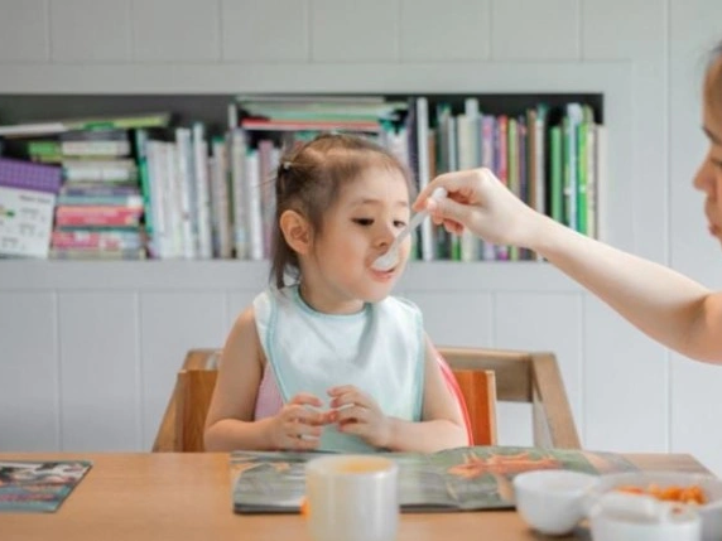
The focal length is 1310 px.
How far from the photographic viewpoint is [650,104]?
2788mm

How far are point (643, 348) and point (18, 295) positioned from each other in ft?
4.49

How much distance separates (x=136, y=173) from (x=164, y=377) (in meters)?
0.45

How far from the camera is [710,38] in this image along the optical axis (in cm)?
278

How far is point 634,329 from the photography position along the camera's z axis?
2.82 m

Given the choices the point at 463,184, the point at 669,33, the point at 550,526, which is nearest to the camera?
the point at 550,526

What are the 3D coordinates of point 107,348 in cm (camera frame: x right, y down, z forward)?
(-56, 17, 288)

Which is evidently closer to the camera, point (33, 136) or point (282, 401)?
point (282, 401)

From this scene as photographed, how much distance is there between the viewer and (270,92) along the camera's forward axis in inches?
110

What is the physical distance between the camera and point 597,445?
284 cm

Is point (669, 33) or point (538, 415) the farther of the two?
point (669, 33)

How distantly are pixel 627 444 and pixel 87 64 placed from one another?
1.43 m

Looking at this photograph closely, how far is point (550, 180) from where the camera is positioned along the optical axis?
109 inches

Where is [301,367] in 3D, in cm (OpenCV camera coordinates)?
(-8, 14, 183)

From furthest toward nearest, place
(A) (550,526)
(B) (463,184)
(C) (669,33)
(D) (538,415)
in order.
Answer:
(C) (669,33) > (D) (538,415) > (B) (463,184) > (A) (550,526)

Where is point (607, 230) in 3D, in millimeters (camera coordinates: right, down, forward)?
(524, -86, 2776)

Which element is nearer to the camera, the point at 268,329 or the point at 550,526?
the point at 550,526

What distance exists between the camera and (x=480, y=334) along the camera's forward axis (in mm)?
2830

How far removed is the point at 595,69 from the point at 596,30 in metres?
0.09

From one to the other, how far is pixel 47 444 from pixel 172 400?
3.50 ft

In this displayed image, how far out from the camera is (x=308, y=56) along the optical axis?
9.16ft

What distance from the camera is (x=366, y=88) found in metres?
2.78

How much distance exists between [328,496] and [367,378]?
682mm
